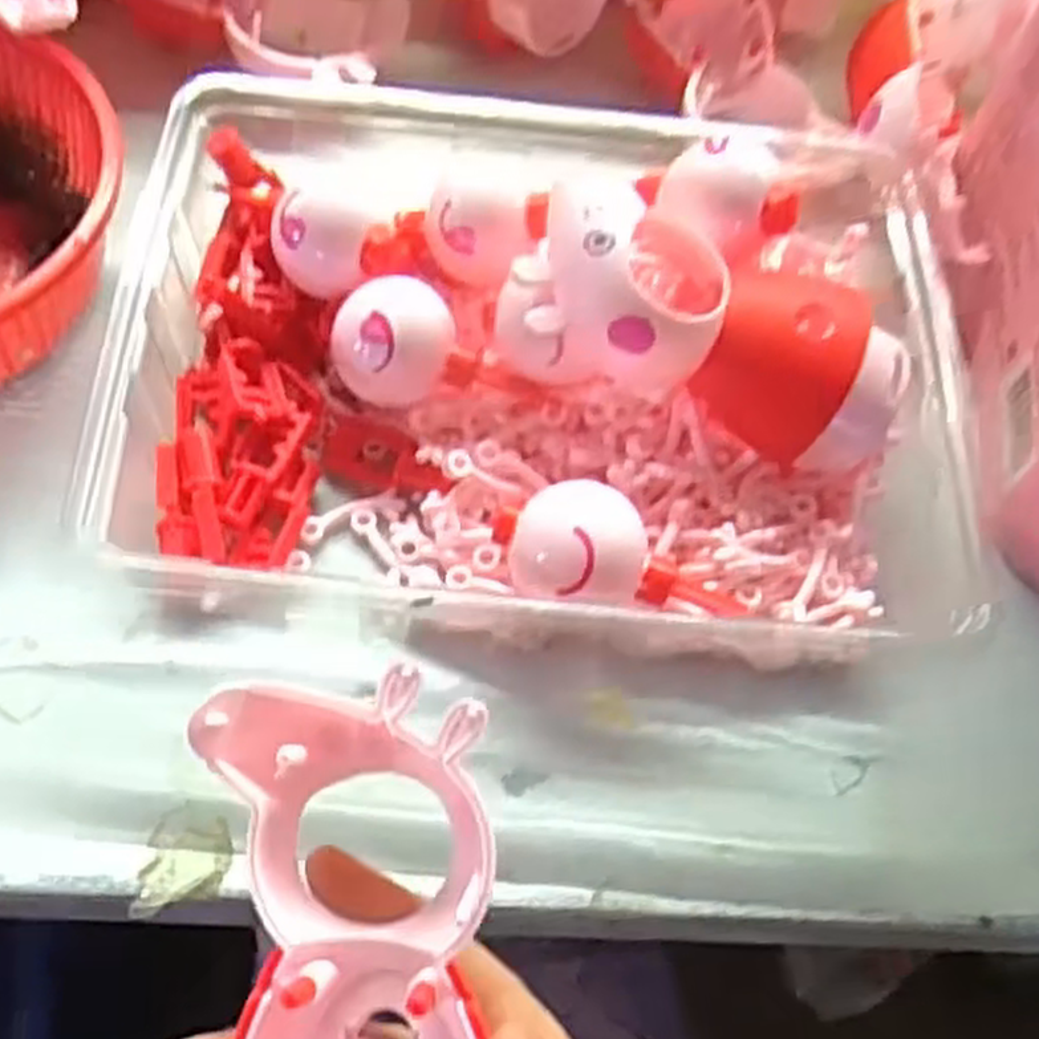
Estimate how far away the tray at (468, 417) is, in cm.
29.6
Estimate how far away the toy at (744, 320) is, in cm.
28.4
